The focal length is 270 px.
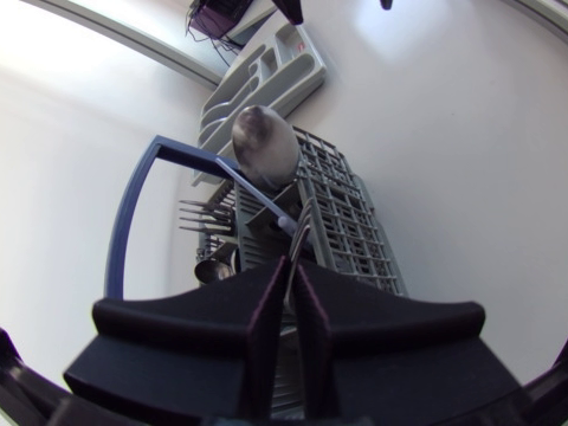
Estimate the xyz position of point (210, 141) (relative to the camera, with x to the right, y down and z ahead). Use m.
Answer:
(-0.160, -0.152, 0.548)

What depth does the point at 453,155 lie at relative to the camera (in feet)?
0.688

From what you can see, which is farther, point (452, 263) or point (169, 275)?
point (169, 275)

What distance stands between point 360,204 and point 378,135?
110mm

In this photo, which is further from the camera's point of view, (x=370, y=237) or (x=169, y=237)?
(x=169, y=237)

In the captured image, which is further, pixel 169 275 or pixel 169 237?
pixel 169 237

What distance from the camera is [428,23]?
0.836 ft

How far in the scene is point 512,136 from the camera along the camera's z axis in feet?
0.538

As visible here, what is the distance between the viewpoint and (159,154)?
20.3 cm

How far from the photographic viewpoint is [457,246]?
189mm

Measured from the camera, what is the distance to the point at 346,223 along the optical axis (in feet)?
0.619

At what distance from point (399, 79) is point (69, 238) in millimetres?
764

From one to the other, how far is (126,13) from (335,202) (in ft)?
5.596

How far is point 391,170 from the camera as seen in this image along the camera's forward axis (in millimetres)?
261

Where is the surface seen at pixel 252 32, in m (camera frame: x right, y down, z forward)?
(-0.149, -0.827, 1.029)

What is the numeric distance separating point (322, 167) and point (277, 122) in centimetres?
7.9

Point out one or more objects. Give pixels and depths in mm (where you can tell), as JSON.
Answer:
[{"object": "basket", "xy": [361, 225], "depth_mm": 199}, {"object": "spoon", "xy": [265, 142], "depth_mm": 138}, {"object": "forks", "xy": [220, 215]}, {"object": "blue carry handle", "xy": [128, 225], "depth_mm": 143}]

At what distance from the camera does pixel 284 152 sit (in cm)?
14.7
